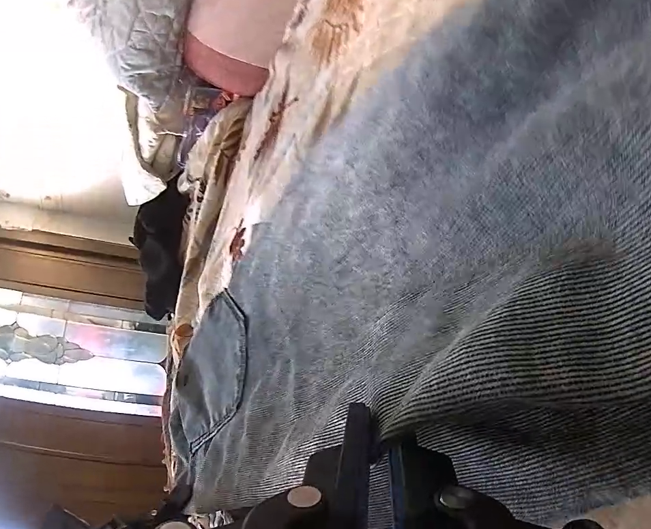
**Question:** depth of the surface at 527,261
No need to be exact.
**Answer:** 11 cm

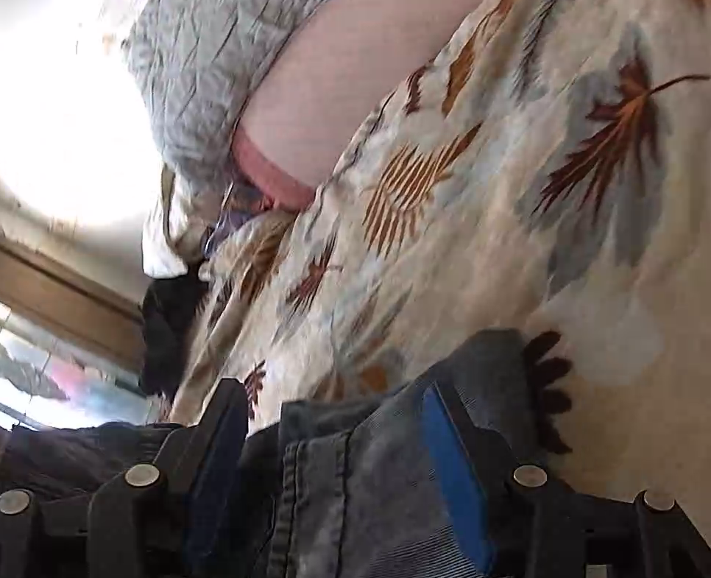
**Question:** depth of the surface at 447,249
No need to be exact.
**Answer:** 32 cm

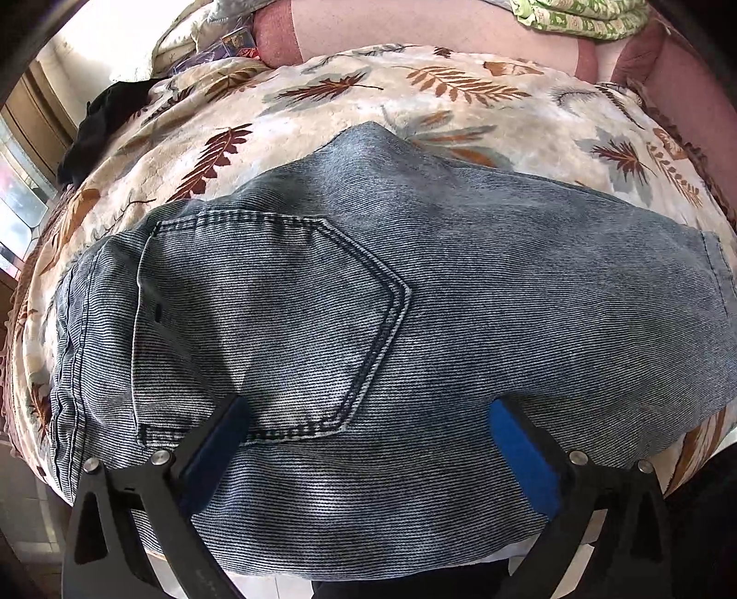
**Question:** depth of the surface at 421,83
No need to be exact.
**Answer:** 25 cm

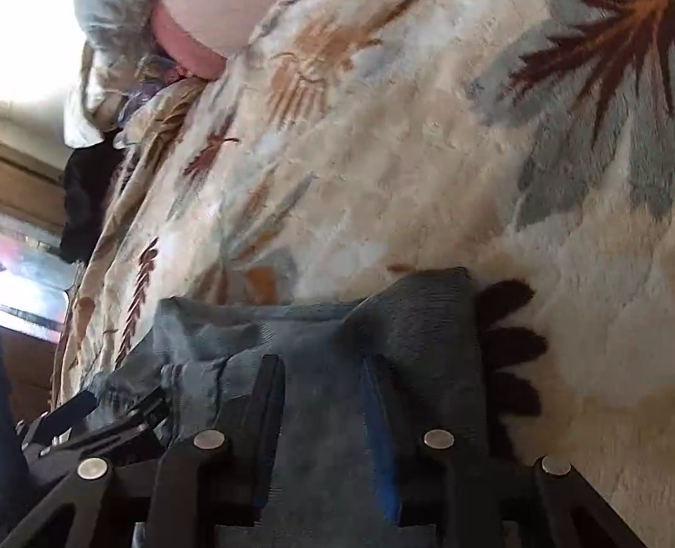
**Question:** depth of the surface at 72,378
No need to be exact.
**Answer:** 54 cm

